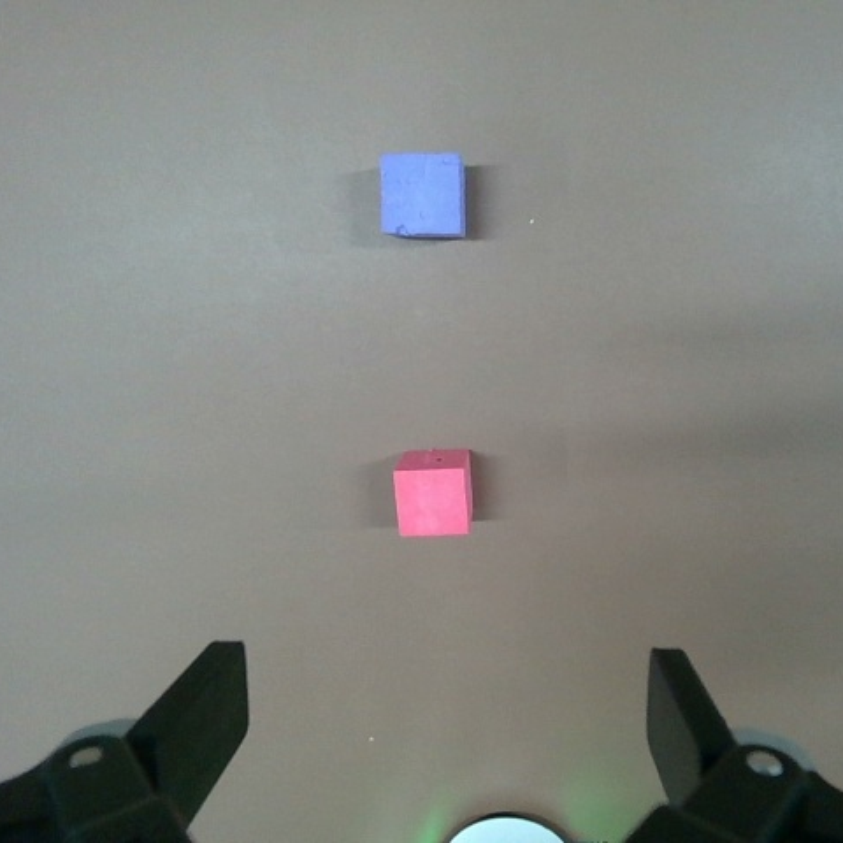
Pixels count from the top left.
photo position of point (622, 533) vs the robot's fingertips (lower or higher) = Higher.
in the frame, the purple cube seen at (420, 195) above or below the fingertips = Above.
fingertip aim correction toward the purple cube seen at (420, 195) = Left by 4.5 cm / up by 20.8 cm.
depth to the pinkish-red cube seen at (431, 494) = 57.3 cm.
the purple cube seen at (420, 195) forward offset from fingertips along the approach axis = 37.3 cm.
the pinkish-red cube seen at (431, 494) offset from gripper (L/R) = Left by 4.1 cm.
